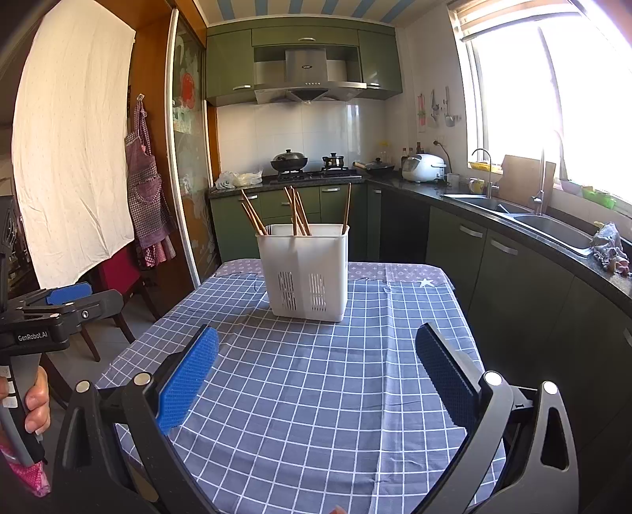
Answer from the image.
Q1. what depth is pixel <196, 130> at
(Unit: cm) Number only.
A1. 150

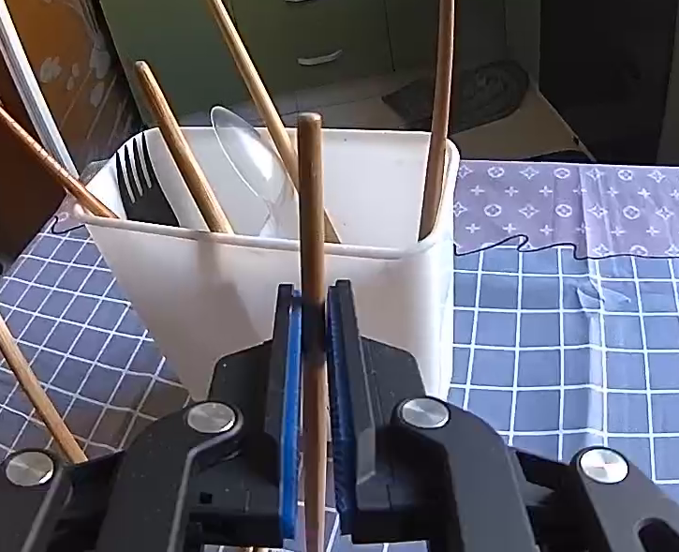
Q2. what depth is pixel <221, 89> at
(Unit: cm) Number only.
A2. 180

